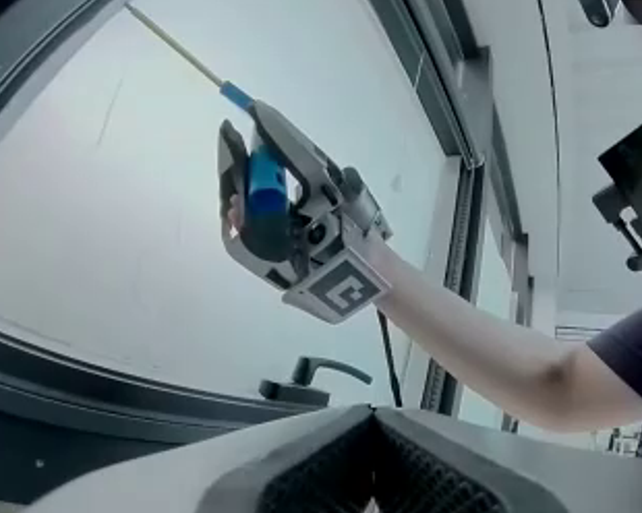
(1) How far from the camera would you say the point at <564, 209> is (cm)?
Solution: 198.6 cm
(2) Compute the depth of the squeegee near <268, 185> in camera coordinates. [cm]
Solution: 23.3 cm
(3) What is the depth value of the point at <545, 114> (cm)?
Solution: 135.6 cm
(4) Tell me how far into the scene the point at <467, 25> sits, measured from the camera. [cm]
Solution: 107.9 cm
